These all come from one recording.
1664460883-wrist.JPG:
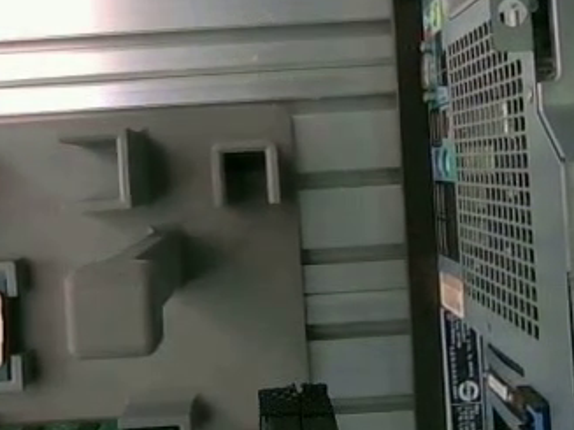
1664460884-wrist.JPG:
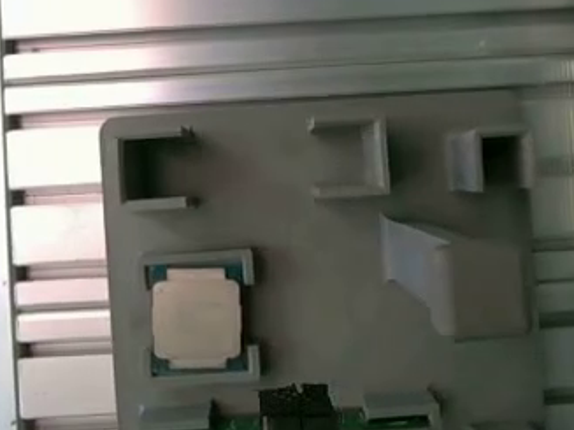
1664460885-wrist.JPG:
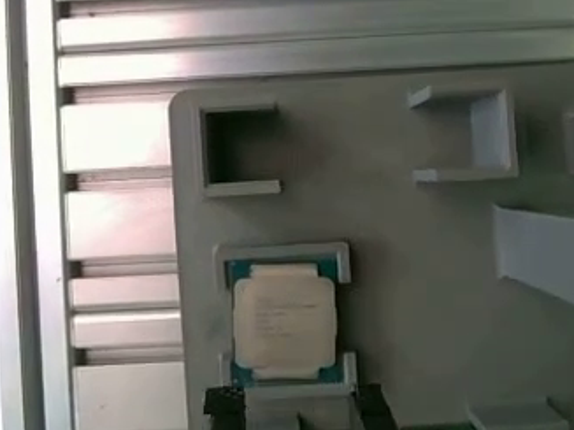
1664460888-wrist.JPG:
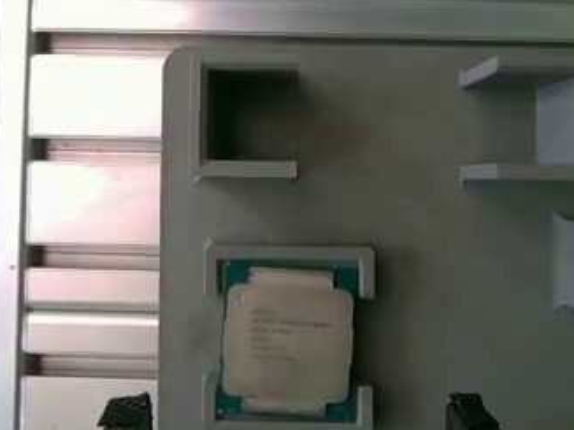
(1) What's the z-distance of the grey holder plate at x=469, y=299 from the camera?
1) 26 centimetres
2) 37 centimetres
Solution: 1) 26 centimetres
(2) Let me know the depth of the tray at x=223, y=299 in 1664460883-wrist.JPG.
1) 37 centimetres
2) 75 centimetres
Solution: 1) 37 centimetres
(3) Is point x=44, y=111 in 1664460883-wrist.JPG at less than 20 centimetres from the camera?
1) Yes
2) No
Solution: 2) No
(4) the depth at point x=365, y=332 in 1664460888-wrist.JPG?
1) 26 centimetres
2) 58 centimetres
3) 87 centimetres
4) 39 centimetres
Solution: 1) 26 centimetres
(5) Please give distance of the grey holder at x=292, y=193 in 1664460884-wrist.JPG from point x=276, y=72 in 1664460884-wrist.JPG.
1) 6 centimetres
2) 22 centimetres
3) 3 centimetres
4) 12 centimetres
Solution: 1) 6 centimetres
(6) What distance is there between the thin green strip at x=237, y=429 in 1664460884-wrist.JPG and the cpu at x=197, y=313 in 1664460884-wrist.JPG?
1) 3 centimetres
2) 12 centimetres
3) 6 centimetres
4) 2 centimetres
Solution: 3) 6 centimetres
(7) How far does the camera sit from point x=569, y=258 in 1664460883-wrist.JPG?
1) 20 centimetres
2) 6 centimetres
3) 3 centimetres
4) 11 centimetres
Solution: 1) 20 centimetres
